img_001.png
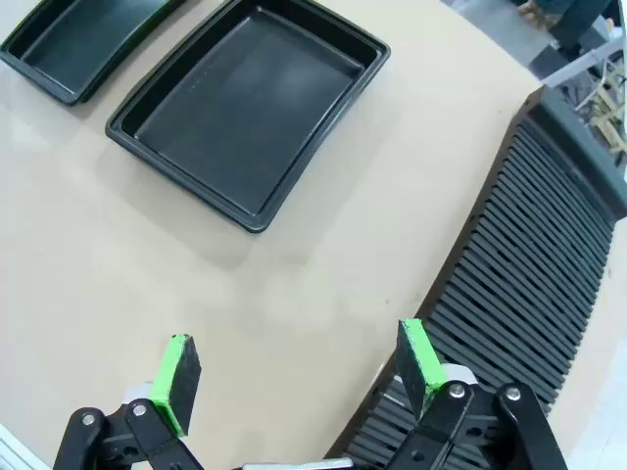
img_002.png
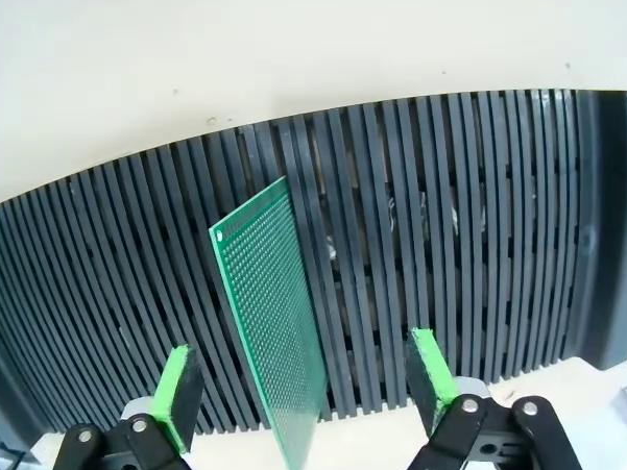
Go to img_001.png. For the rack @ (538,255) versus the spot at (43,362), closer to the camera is the spot at (43,362).
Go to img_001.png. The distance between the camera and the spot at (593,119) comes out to 139.3 cm.
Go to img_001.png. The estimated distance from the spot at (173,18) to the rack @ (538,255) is 39.1 cm.
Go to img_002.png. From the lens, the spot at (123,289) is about 18.8 cm away.
